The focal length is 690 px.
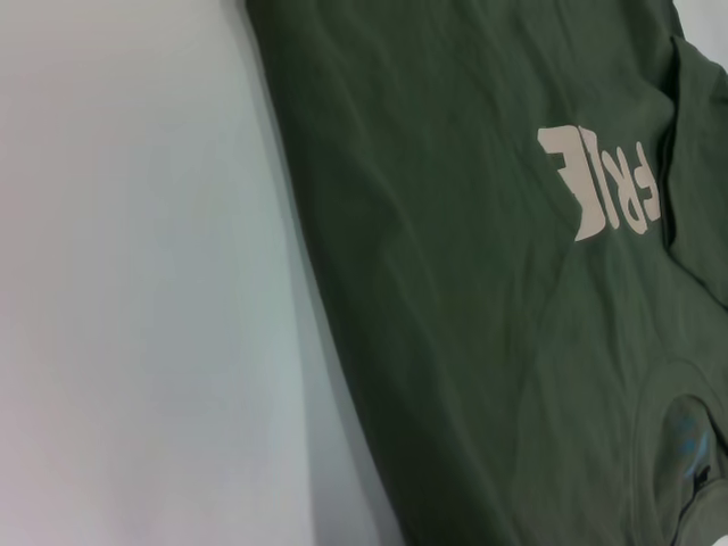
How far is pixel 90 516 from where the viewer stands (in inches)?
5.25

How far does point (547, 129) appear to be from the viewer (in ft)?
1.060

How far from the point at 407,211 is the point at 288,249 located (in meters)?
0.051

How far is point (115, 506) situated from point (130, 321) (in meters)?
0.038

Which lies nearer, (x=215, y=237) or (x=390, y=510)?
(x=215, y=237)

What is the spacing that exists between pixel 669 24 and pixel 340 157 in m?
0.441

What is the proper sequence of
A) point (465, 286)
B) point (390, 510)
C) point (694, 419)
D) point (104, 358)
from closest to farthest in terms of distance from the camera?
1. point (104, 358)
2. point (390, 510)
3. point (465, 286)
4. point (694, 419)

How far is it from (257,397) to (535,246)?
0.514ft

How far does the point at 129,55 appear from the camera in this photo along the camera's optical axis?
16.5 centimetres

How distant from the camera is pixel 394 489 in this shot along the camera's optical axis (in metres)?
0.200

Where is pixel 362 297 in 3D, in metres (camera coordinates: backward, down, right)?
(-0.199, 0.006, 0.002)

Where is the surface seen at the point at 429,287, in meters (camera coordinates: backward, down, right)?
(-0.219, 0.003, 0.023)

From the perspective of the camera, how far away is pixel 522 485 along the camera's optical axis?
23.6 centimetres

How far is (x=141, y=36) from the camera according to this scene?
0.168 metres

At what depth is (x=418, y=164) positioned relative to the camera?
0.767ft

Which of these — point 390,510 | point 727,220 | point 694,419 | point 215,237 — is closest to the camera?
point 215,237

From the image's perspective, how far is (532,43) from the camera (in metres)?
0.336

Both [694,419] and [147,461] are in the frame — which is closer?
[147,461]

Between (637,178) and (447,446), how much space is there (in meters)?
0.267

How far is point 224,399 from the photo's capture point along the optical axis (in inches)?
6.37

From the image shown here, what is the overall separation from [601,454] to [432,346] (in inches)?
4.66

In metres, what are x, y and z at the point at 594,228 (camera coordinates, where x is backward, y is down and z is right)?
(-0.335, -0.024, 0.114)

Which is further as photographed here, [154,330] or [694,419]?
[694,419]
